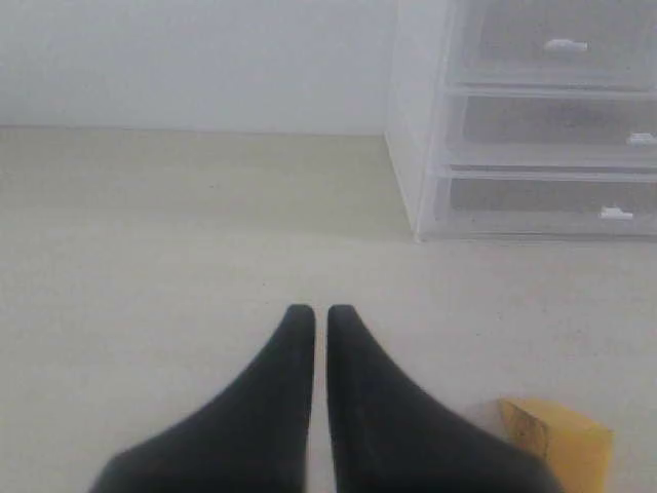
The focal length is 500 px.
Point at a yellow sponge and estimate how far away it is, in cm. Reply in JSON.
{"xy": [559, 443], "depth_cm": 26.3}
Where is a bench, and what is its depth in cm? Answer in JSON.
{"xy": [155, 258], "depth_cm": 44.2}
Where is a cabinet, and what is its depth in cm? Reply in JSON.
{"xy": [411, 123], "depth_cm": 49.9}
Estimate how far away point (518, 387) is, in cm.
33.9
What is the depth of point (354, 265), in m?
0.444
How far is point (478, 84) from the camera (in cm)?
40.5
